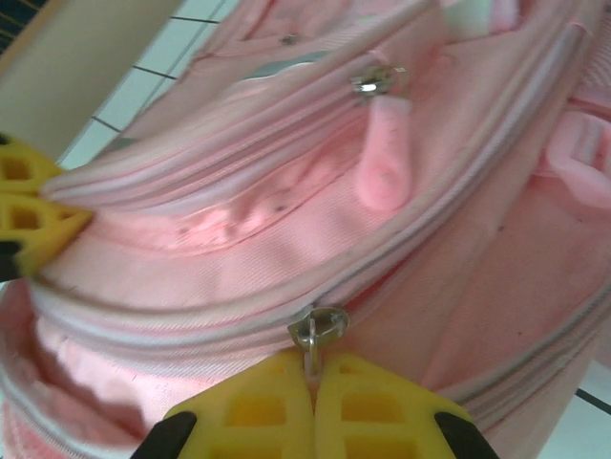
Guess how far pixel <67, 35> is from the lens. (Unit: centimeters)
57.0 centimetres
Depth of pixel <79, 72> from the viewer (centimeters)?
59.4 centimetres
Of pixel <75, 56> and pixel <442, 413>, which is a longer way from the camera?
Pixel <75, 56>
